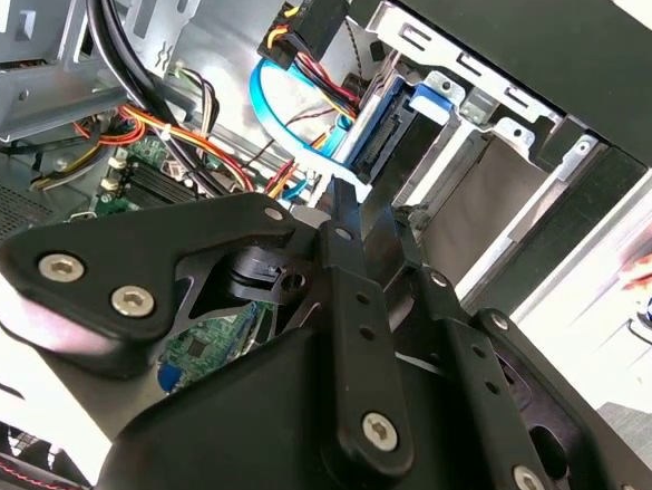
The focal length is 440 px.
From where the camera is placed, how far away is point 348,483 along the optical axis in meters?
0.060

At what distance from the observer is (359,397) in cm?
6.7

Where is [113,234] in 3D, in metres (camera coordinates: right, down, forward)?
(-0.038, -0.002, 0.080)

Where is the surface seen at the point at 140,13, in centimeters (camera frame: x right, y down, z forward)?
(-11.2, -14.0, 26.6)

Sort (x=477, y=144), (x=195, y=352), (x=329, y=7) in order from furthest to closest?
1. (x=195, y=352)
2. (x=477, y=144)
3. (x=329, y=7)

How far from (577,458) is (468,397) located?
0.098 ft

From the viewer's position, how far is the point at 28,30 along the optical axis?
0.645ft

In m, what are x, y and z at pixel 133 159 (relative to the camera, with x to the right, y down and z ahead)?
(-0.153, -0.068, 0.350)

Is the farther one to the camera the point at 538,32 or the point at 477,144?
the point at 477,144

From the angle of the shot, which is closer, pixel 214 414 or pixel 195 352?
pixel 214 414

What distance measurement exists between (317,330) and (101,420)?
0.040 metres

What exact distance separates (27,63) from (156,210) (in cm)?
17.8

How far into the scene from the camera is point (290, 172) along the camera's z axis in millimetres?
289

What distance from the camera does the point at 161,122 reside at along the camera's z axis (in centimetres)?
25.0

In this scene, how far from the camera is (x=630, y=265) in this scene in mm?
367

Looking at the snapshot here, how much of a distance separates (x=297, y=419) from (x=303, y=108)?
304 millimetres

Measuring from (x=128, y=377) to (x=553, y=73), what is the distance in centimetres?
16.4

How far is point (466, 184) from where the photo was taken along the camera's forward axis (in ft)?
1.080

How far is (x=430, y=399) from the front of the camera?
8.5 centimetres

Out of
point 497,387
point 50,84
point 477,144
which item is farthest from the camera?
point 477,144

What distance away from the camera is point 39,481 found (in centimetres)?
31.6
